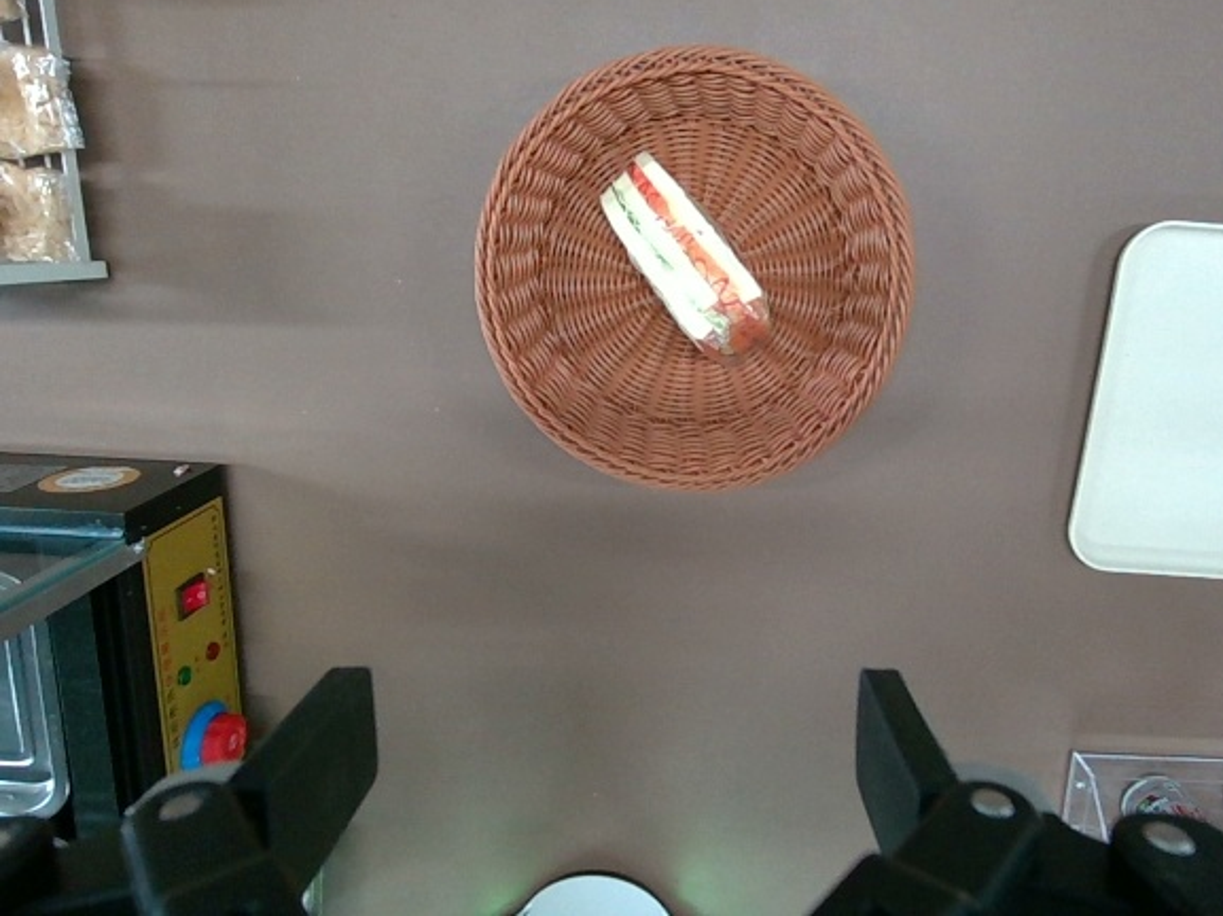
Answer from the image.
When the tray at (1217, 471) is moved to the reddish-brown wicker basket at (785, 168), does it go right or left in the photo?
left
Is the width of the reddish-brown wicker basket at (785, 168) under 10 cm?
no
If the robot picked up the tray at (1217, 471), which way would it have to carry it in the image to reach the reddish-brown wicker basket at (785, 168), down or up?
up
